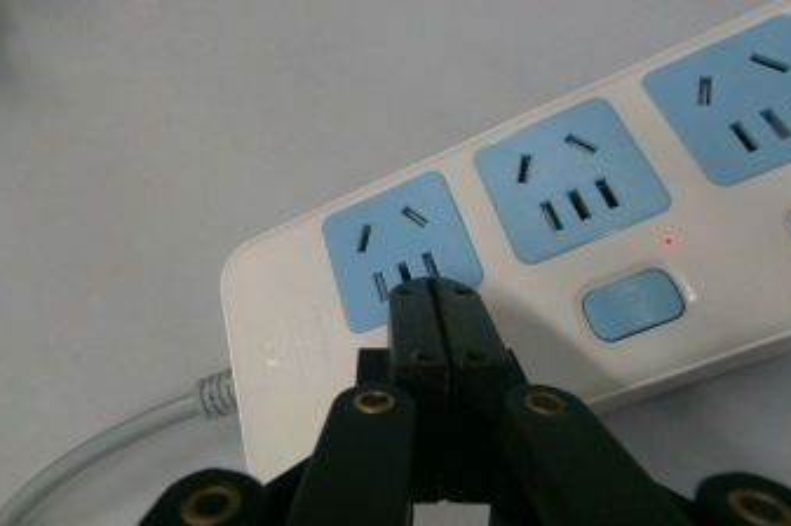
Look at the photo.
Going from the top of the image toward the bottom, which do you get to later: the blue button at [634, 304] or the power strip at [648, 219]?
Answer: the blue button
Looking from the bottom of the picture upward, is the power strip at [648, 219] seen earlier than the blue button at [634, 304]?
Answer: no
